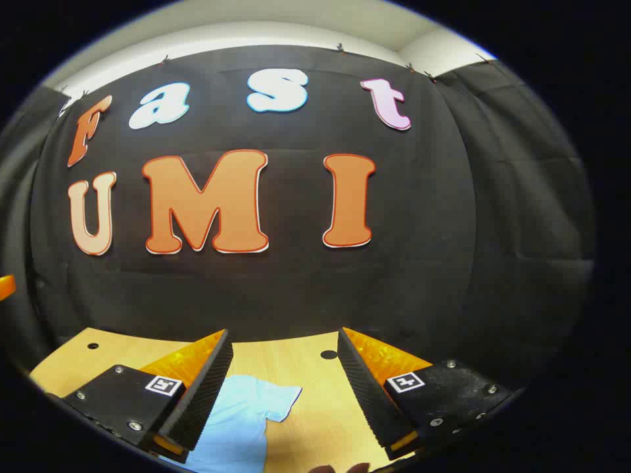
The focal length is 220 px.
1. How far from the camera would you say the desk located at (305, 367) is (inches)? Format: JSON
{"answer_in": 18.8}
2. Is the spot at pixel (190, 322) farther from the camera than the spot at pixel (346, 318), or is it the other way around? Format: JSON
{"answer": "spot at pixel (346, 318)"}
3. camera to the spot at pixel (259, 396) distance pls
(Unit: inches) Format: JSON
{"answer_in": 13.4}
